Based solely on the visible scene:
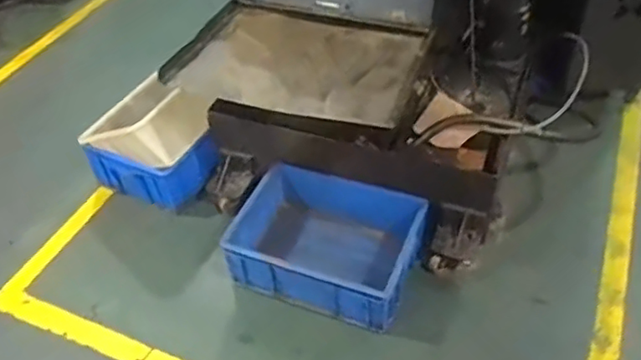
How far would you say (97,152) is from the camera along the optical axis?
6.219 ft

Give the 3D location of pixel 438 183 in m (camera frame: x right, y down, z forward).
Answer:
(0.314, 0.010, 1.672)

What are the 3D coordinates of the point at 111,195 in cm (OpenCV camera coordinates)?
(-64.7, 4.8, 195.2)

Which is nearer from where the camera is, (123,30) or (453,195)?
(453,195)

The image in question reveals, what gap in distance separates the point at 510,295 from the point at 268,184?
731mm

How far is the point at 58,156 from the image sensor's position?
2.177 metres

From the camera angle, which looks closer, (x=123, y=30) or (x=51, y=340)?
(x=51, y=340)

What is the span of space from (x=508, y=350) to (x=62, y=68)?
164.3 cm

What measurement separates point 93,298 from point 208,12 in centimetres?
91.8

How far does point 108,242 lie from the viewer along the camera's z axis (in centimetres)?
189.5

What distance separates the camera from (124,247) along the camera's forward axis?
6.223 ft

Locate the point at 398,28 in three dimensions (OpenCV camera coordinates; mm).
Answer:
(220, -427, 1772)

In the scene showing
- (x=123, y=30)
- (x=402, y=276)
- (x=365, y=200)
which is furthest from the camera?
(x=123, y=30)

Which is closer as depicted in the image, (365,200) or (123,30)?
(365,200)

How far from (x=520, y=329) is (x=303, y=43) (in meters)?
0.972

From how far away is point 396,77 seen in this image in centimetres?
160.8

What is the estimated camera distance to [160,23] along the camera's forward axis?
1988 mm

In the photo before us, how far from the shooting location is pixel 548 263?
66.09 inches

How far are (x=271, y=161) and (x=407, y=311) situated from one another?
580 millimetres

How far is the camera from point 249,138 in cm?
183.7

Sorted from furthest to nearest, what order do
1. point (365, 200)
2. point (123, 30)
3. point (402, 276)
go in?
point (123, 30) > point (365, 200) > point (402, 276)

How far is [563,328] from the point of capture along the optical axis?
1.658m

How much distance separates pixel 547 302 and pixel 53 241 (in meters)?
1.416
